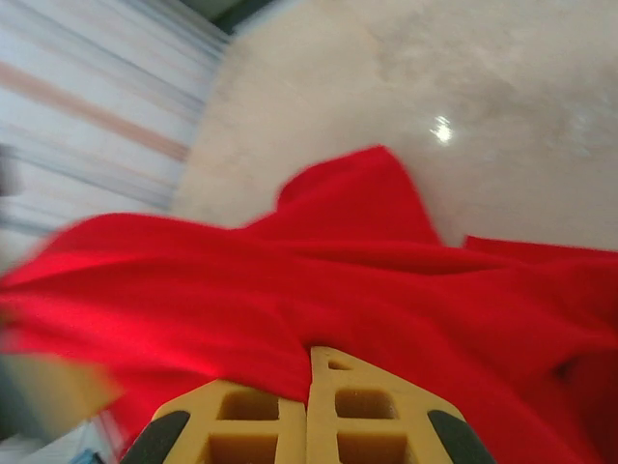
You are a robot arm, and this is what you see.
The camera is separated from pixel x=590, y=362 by 16.9 cm.
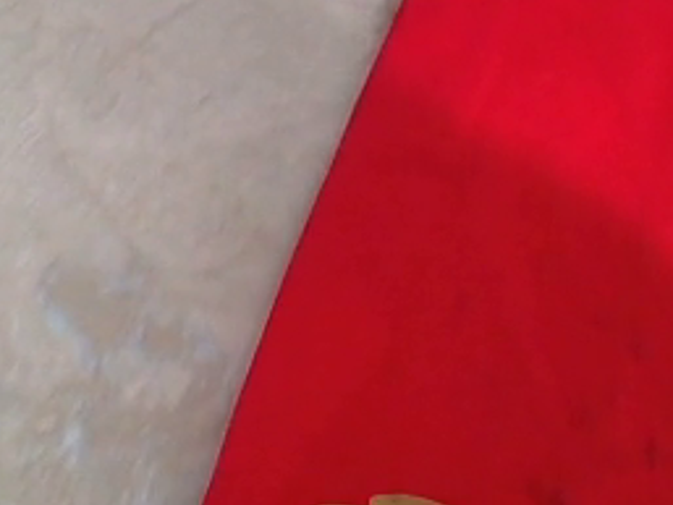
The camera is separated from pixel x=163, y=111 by 17.4 cm.
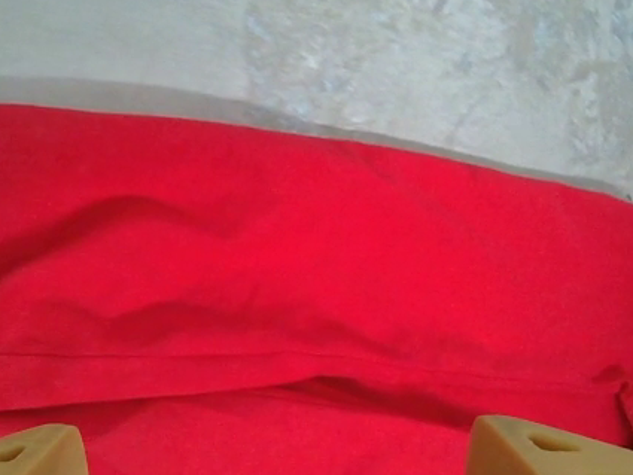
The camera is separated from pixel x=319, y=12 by 21.2 cm.
